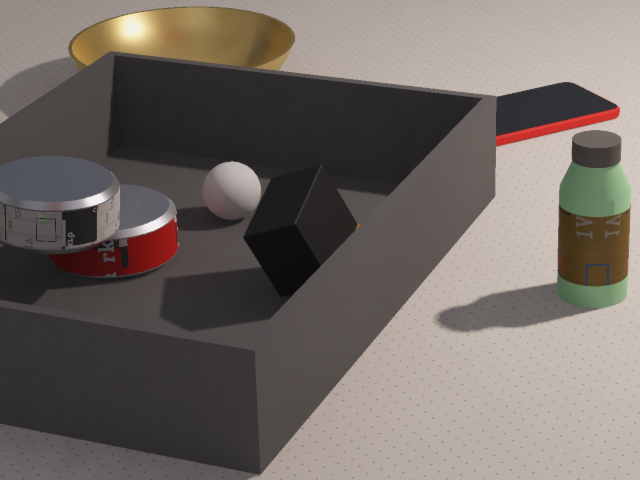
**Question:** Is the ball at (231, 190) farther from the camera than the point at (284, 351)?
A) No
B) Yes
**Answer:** B

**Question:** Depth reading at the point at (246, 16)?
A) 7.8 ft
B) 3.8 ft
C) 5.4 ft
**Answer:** C

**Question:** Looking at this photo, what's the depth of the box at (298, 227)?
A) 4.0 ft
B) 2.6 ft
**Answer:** A

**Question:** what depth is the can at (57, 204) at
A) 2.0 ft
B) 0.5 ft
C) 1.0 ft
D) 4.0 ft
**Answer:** D

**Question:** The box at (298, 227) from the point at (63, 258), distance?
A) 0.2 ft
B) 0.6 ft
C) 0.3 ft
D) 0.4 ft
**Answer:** B

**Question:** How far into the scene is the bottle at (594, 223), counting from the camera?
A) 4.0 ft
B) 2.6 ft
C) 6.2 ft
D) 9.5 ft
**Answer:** A

